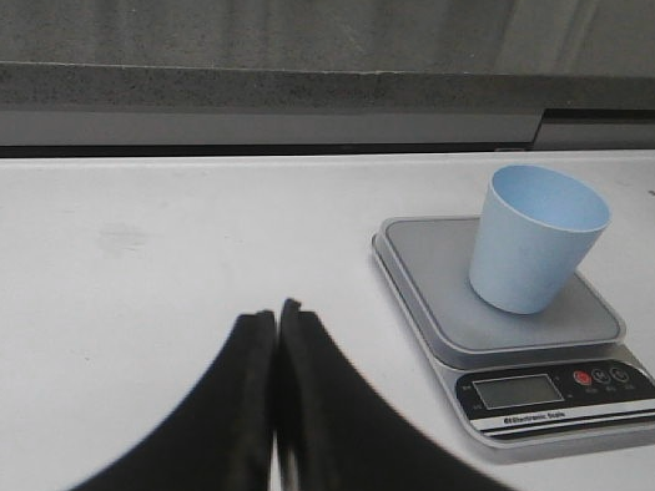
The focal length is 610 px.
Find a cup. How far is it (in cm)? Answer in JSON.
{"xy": [555, 204], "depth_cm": 43.1}
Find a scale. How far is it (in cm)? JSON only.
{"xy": [550, 375], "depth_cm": 40.5}
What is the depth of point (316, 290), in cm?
47.8
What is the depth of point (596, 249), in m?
0.558
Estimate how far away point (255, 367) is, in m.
0.099
